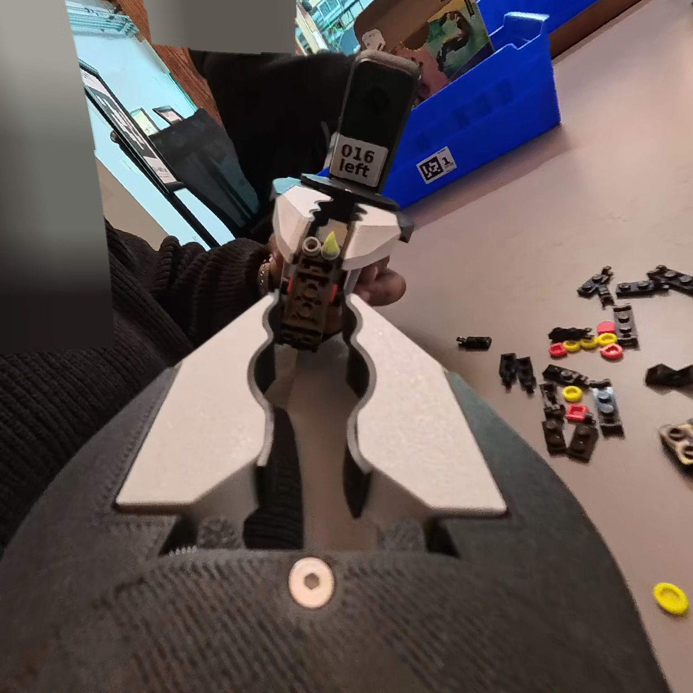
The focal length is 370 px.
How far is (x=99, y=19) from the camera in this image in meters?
3.87

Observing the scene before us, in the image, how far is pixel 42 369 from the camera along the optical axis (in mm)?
181

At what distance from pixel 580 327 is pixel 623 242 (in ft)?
0.25

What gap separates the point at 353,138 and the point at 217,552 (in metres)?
0.27

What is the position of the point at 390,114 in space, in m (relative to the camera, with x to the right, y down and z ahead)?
(0.028, -0.157, 0.242)

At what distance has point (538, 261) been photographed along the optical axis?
0.28 metres

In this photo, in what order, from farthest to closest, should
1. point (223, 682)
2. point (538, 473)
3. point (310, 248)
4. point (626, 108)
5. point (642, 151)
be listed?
point (626, 108), point (642, 151), point (310, 248), point (538, 473), point (223, 682)

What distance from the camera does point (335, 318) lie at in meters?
0.17

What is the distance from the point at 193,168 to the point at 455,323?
1109 millimetres

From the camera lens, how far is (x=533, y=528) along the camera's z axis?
0.214 feet

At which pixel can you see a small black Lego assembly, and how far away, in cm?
(304, 307), 14.2 cm

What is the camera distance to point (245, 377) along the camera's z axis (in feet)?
0.29

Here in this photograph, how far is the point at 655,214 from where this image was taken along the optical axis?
25.5 cm

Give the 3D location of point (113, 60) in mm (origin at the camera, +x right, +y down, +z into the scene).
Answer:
(-2772, -3397, 3917)

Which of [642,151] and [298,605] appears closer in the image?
[298,605]

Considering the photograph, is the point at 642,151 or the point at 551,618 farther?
the point at 642,151

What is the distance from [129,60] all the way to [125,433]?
6.10m

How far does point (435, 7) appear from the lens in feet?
1.54
